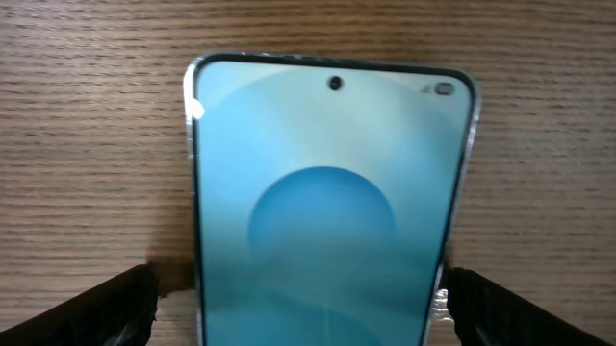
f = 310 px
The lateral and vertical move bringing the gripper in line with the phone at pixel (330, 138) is 1 cm to the right and 5 cm up.
